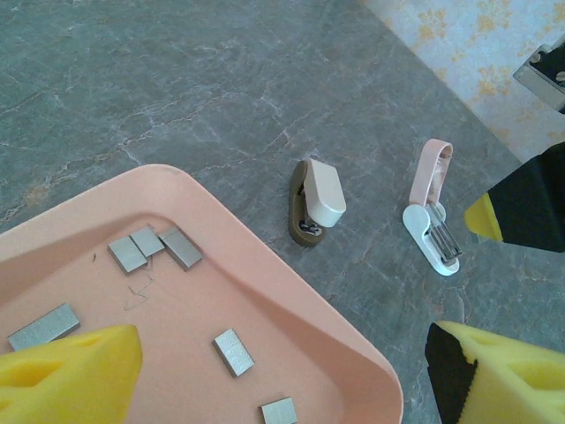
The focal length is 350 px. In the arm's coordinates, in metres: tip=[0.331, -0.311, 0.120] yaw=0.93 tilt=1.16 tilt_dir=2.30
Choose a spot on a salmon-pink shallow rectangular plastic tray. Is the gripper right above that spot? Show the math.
Salmon-pink shallow rectangular plastic tray: pixel (176, 323)
Spot straight below the gripper: (195, 403)
Gap right in the image: about -0.016 m
Gap up in the image: about 0.037 m
Image right, in the arm's axes = (cos(yaw), sin(yaw)) = (cos(0.93), sin(0.93)) = (0.598, 0.802)
Image up, in the arm's axes = (-sin(yaw), cos(yaw)) = (-0.802, 0.598)
Move = gap right * image right + gap up * image up = -0.016 * (0.598, 0.802) + 0.037 * (-0.802, 0.598) = (-0.039, 0.009) m
New position = tip + move = (0.331, -0.311) + (-0.039, 0.009) = (0.292, -0.302) m
Distance to move = sqrt((-0.039)^2 + 0.009^2) = 0.040 m
Lined up (within 0.02 m)? 0.040 >= 0.02, so no
